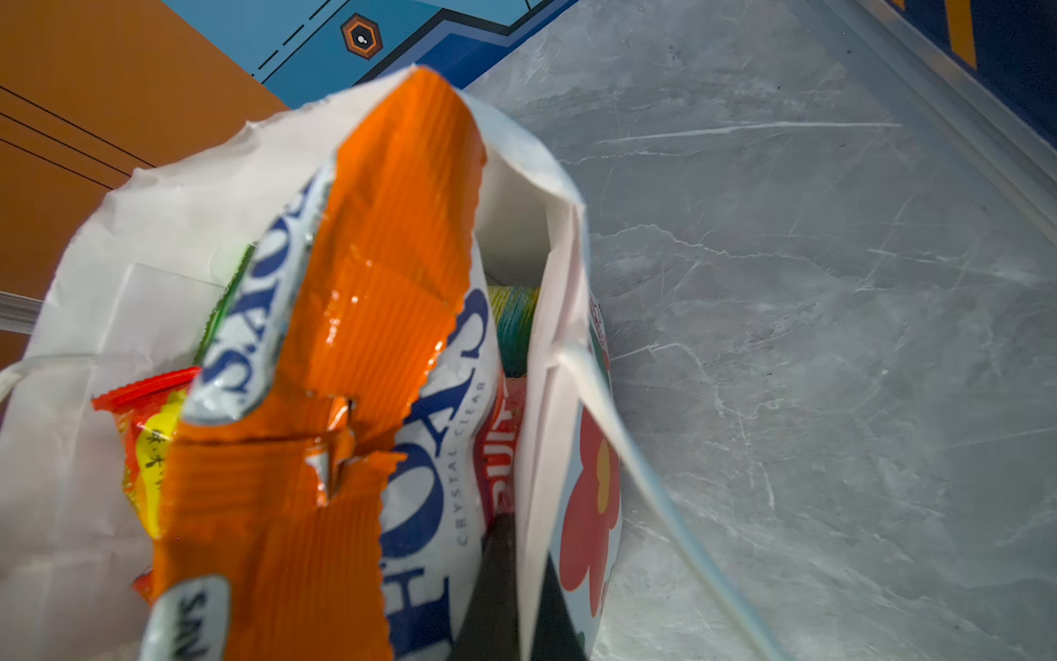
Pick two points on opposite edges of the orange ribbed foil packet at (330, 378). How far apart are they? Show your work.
True size ~ 4.9 cm
Endpoints: (213, 342), (485, 427)
Apparent size = sqrt((485 - 213)**2 + (427 - 342)**2) = 285 px
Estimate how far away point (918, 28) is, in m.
0.328
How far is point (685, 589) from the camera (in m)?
0.257
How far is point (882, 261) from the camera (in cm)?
25.6
